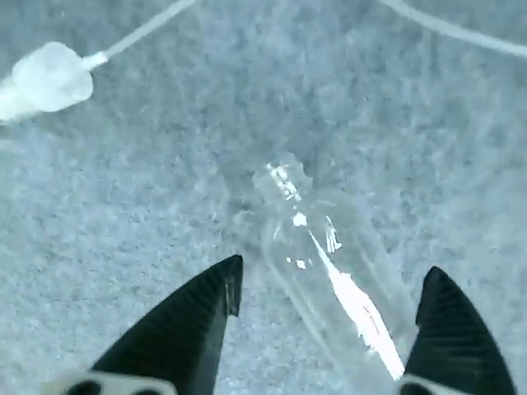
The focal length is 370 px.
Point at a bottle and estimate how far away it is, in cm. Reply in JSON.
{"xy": [326, 255], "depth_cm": 15.9}
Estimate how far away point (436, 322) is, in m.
0.09
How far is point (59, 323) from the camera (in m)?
0.21
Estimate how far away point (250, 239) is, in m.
0.17
